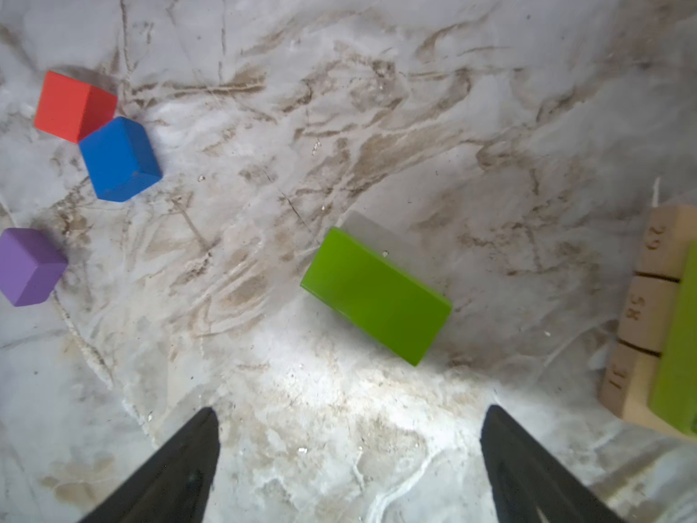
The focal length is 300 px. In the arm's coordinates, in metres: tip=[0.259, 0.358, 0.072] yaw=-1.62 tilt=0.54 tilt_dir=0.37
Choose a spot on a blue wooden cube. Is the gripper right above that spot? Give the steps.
Blue wooden cube: at (119, 159)
Where the gripper would land: (373, 363)
Offset right in the picture ≈ -0.126 m
Offset up in the picture ≈ 0.094 m
Picture right, in the arm's axes = (cos(yaw), sin(yaw)) = (cos(-1.62), sin(-1.62)) = (-0.049, -0.999)
Picture up, in the arm's axes = (-sin(yaw), cos(yaw)) = (0.999, -0.049)
Move = offset right * picture right + offset up * picture up = -0.126 * (-0.049, -0.999) + 0.094 * (0.999, -0.049) = (0.100, 0.121) m
Target = tip + move = (0.259, 0.358) + (0.100, 0.121) = (0.359, 0.479) m
Length of the move = sqrt(0.100^2 + 0.121^2) = 0.157 m
Lined up (within 0.02 m)? 0.157 >= 0.02, so no
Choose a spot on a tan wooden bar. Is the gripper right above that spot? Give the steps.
Tan wooden bar: at (649, 309)
Where the gripper would land: (373, 363)
Offset right in the picture ≈ 0.105 m
Offset up in the picture ≈ 0.029 m
Picture right, in the arm's axes = (cos(yaw), sin(yaw)) = (cos(-1.62), sin(-1.62)) = (-0.049, -0.999)
Picture up, in the arm's axes = (-sin(yaw), cos(yaw)) = (0.999, -0.049)
Move = offset right * picture right + offset up * picture up = 0.105 * (-0.049, -0.999) + 0.029 * (0.999, -0.049) = (0.024, -0.106) m
Target = tip + move = (0.259, 0.358) + (0.024, -0.106) = (0.283, 0.252) m
Length of the move = sqrt(0.024^2 + (-0.106)^2) = 0.109 m
Lined up (within 0.02 m)? 0.109 >= 0.02, so no
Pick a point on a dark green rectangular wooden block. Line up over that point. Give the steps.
Dark green rectangular wooden block: at (377, 295)
Where the gripper would land: (373, 363)
Offset right in the picture ≈ 0.004 m
Offset up in the picture ≈ 0.032 m
Picture right, in the arm's axes = (cos(yaw), sin(yaw)) = (cos(-1.62), sin(-1.62)) = (-0.049, -0.999)
Picture up, in the arm's axes = (-sin(yaw), cos(yaw)) = (0.999, -0.049)
Move = offset right * picture right + offset up * picture up = 0.004 * (-0.049, -0.999) + 0.032 * (0.999, -0.049) = (0.032, -0.006) m
Target = tip + move = (0.259, 0.358) + (0.032, -0.006) = (0.291, 0.352) m
Length of the move = sqrt(0.032^2 + (-0.006)^2) = 0.033 m
Lined up before moving (within 0.02 m)? 0.033 >= 0.02, so no
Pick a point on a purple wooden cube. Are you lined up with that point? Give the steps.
Purple wooden cube: at (25, 266)
Where the gripper would land: (373, 363)
Offset right in the picture ≈ -0.187 m
Offset up in the picture ≈ 0.044 m
Picture right, in the arm's axes = (cos(yaw), sin(yaw)) = (cos(-1.62), sin(-1.62)) = (-0.049, -0.999)
Picture up, in the arm's axes = (-sin(yaw), cos(yaw)) = (0.999, -0.049)
Move = offset right * picture right + offset up * picture up = -0.187 * (-0.049, -0.999) + 0.044 * (0.999, -0.049) = (0.053, 0.185) m
Target = tip + move = (0.259, 0.358) + (0.053, 0.185) = (0.312, 0.543) m
Length of the move = sqrt(0.053^2 + 0.185^2) = 0.192 m
Lined up (within 0.02 m)? 0.192 >= 0.02, so no
